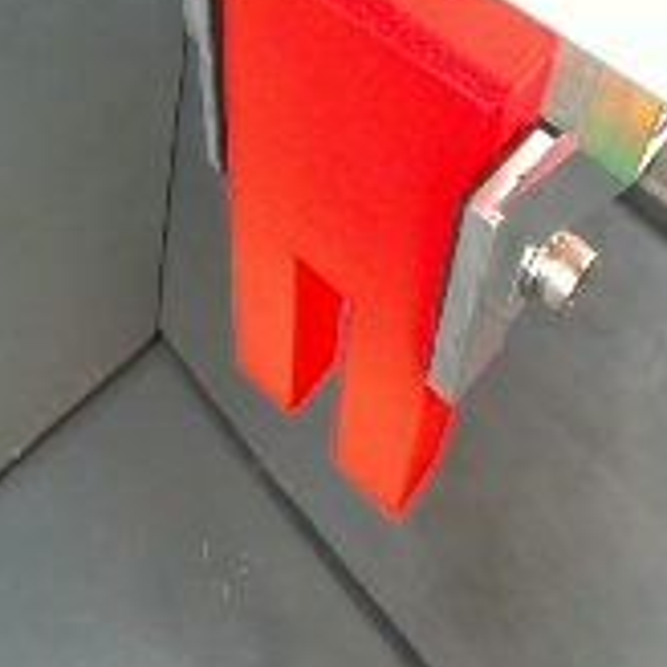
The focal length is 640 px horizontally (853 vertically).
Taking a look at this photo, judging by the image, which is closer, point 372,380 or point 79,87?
point 372,380

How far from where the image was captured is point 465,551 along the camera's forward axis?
1.082 feet

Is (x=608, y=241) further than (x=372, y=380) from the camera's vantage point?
Yes

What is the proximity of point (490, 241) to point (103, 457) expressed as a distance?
0.328 meters

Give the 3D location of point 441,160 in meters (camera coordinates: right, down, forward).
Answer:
(0.019, -0.023, 0.117)

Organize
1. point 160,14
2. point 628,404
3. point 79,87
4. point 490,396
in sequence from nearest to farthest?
1. point 628,404
2. point 490,396
3. point 79,87
4. point 160,14

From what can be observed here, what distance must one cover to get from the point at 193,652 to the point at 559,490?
20.1 centimetres

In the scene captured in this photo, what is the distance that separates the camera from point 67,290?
0.384 m

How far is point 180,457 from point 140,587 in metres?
0.066

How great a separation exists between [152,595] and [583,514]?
22.9 cm

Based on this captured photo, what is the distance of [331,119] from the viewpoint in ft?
0.426

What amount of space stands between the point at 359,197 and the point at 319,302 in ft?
0.159

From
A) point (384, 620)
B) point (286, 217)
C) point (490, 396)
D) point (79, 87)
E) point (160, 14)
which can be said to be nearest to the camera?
point (286, 217)

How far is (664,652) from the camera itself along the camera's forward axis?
0.292 metres

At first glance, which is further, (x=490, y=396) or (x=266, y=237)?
(x=490, y=396)

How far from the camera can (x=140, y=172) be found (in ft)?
1.344

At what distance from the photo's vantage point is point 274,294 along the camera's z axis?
0.171 m

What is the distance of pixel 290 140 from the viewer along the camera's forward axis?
0.460ft

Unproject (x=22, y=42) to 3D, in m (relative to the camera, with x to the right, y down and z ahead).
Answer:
(-0.180, -0.126, 0.363)

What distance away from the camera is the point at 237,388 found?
391 millimetres

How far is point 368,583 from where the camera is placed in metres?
0.350

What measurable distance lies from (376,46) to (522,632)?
265 millimetres

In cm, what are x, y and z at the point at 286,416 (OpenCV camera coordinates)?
(-2.8, 3.7, 37.5)
